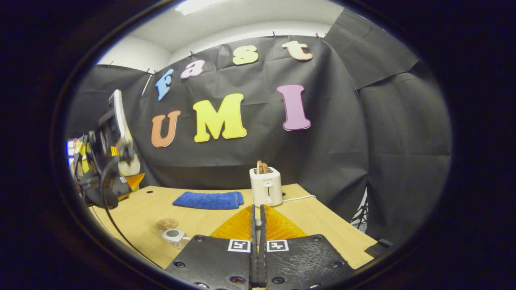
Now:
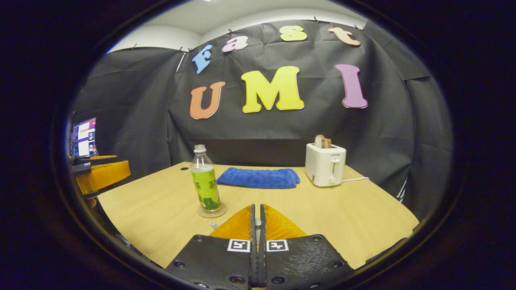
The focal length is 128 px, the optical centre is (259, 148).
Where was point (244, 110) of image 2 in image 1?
[195, 140]
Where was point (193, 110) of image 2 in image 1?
[154, 138]
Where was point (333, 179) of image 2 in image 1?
[269, 201]
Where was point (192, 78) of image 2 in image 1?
[154, 105]
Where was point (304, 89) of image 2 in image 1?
[247, 117]
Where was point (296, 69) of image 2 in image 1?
[241, 96]
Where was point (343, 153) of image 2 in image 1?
[276, 177]
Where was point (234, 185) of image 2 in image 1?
[186, 207]
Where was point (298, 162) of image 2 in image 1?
[246, 185]
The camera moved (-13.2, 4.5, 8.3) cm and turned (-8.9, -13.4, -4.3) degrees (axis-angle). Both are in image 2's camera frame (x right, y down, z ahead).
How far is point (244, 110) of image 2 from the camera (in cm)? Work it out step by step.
Match in image 1: (195, 140)
Lens distortion: too large to triangulate
Estimated depth ≈ 75.2 cm
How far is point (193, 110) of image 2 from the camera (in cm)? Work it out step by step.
Match in image 1: (154, 138)
Lens distortion: too large to triangulate
Estimated depth ≈ 87.9 cm
